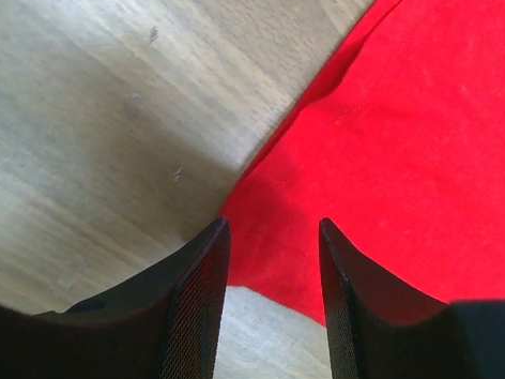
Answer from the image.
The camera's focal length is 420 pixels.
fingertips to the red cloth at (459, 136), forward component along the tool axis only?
56 mm
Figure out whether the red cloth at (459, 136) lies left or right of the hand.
right
